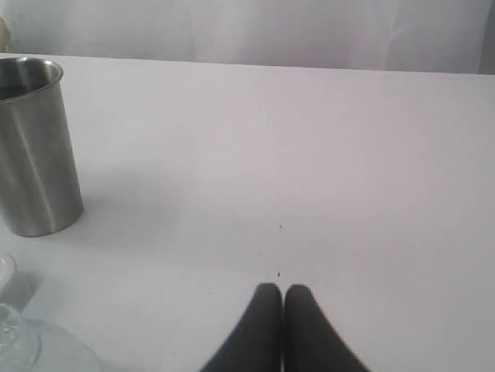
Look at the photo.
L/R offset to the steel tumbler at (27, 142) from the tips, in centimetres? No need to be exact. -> Just about 17 cm to the left.
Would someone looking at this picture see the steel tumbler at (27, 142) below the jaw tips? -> No.
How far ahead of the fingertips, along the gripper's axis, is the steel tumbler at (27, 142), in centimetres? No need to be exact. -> 23 cm more.
